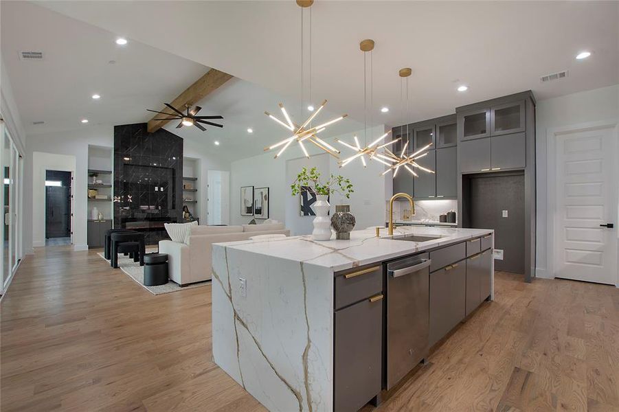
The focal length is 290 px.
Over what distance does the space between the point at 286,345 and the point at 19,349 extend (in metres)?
2.40

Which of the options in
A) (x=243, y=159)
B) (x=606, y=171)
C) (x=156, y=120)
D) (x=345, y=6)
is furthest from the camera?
(x=243, y=159)

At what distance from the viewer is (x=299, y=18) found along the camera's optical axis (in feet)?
8.76

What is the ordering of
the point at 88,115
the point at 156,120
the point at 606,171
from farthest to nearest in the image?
the point at 156,120
the point at 88,115
the point at 606,171

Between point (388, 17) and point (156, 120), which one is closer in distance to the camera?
point (388, 17)

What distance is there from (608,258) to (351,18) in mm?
4943

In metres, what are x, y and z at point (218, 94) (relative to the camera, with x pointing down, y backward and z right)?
(-2.46, -6.43, -2.01)

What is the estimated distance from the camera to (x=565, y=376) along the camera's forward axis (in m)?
1.97

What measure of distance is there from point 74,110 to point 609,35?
8.35 metres

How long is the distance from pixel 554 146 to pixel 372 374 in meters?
5.01

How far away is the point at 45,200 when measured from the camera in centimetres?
880

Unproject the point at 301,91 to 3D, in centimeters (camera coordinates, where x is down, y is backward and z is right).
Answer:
(-173, -441, -11)

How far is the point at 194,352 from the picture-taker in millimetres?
2328

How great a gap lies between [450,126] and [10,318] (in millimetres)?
6922

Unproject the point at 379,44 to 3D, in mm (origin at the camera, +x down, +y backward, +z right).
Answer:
(-1713, -3105, 745)

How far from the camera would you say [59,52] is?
11.5ft

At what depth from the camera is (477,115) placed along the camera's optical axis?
5039 mm

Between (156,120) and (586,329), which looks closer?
(586,329)

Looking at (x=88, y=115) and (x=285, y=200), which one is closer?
(x=88, y=115)

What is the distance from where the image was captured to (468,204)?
545cm

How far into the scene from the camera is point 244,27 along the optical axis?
280cm

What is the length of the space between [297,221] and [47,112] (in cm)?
603

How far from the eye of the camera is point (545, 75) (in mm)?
3861
